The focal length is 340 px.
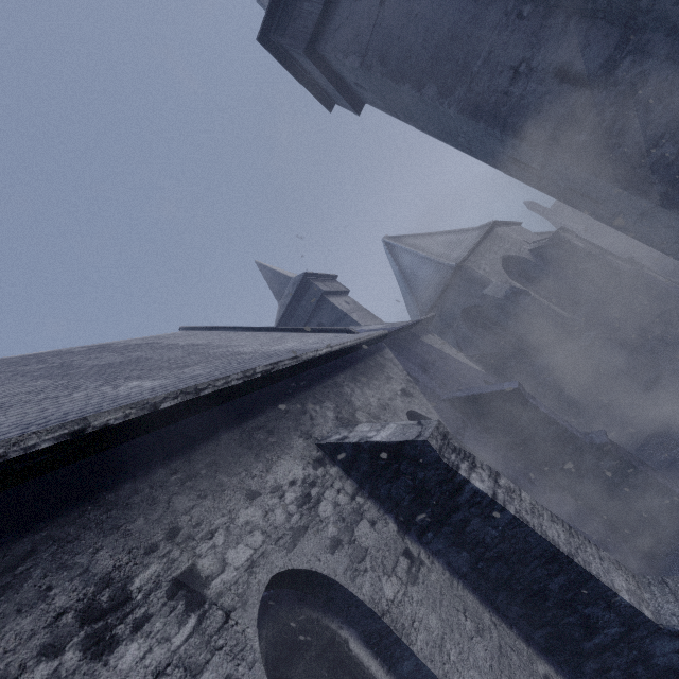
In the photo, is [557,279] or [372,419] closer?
[372,419]

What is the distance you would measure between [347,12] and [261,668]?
1319 cm

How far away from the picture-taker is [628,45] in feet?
21.9

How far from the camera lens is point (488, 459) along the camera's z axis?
671 centimetres

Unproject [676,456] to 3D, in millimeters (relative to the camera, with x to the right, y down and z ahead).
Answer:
(7546, 2626, 7605)

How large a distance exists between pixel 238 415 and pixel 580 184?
9.16 metres

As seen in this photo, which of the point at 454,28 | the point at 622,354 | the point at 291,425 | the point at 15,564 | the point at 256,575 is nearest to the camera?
the point at 15,564

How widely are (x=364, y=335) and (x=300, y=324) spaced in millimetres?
13574

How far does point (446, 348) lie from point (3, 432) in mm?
12720

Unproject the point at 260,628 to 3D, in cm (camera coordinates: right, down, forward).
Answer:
(-68, 249, 292)

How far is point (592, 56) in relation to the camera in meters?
6.95

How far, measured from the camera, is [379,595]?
329cm

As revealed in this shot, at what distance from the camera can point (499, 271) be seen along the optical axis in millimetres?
13844

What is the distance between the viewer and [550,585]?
3.53 m

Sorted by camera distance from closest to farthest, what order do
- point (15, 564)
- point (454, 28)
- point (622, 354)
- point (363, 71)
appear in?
point (15, 564) → point (454, 28) → point (363, 71) → point (622, 354)

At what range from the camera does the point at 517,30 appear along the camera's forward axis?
750 centimetres

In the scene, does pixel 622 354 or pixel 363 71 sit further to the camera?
pixel 622 354

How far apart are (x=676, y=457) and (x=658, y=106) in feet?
24.9

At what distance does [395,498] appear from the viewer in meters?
4.16

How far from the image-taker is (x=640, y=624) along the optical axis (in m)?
3.22

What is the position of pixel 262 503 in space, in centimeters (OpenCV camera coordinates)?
(-79, 168, 349)

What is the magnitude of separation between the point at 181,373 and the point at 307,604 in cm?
361

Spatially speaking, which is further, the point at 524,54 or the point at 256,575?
the point at 524,54
